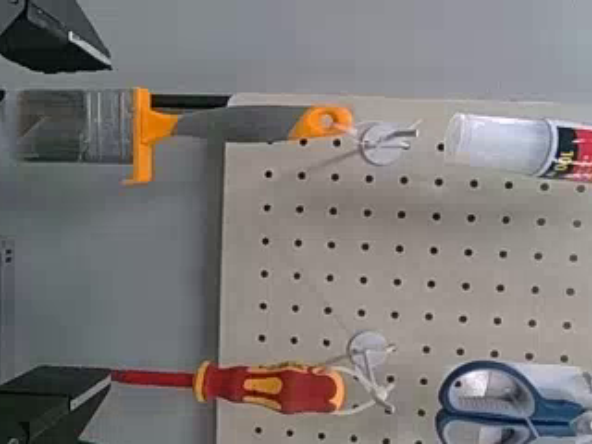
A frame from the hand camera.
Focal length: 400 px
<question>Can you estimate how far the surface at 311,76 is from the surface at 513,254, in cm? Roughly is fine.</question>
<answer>24cm.</answer>
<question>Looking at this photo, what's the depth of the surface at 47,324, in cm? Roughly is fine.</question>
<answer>41cm.</answer>
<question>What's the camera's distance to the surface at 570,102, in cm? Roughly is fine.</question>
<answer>35cm.</answer>
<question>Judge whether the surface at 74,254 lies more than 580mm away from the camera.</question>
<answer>Nope.</answer>
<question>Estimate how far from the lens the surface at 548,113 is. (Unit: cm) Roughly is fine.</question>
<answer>33cm.</answer>
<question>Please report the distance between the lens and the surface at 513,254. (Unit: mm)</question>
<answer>344mm.</answer>
